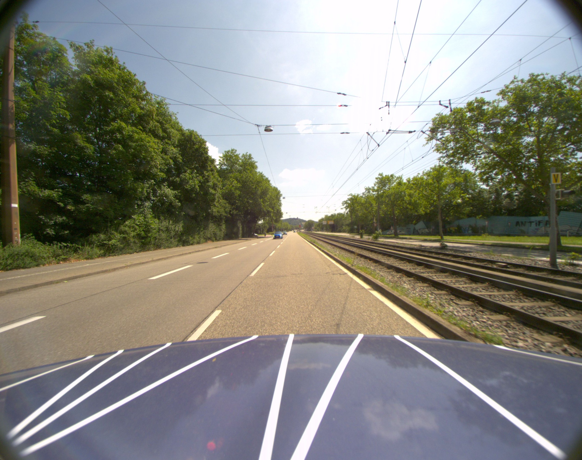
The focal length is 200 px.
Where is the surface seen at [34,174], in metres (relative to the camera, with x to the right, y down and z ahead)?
(-14.52, -3.27, 11.50)

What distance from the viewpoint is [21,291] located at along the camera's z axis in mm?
6406

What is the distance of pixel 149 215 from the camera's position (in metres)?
16.9

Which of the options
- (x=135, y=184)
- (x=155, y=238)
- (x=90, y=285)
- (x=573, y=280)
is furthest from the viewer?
(x=155, y=238)

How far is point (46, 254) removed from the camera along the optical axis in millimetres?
10197

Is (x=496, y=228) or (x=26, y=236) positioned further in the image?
(x=496, y=228)

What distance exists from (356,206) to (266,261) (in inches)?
2132

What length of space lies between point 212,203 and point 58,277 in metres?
20.2

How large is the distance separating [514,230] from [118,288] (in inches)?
2437

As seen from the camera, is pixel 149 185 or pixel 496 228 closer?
pixel 149 185

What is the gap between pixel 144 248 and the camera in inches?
637

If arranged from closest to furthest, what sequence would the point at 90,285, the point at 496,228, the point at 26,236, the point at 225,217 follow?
the point at 90,285 < the point at 26,236 < the point at 225,217 < the point at 496,228

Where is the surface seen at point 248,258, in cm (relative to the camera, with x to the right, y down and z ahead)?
(-277, 165, 1293)

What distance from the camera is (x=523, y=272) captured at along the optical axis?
722 centimetres

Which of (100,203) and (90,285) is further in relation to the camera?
(100,203)

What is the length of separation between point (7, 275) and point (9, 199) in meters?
3.40

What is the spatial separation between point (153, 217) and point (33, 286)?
12009 millimetres

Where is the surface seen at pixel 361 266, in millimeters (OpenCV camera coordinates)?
(2899, 1433, 8587)

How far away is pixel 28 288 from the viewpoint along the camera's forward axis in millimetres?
6679

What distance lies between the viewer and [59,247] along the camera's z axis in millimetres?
12671

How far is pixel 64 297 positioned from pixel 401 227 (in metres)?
72.6

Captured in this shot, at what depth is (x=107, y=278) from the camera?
8.49 m

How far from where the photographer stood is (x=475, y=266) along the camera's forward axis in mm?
8565
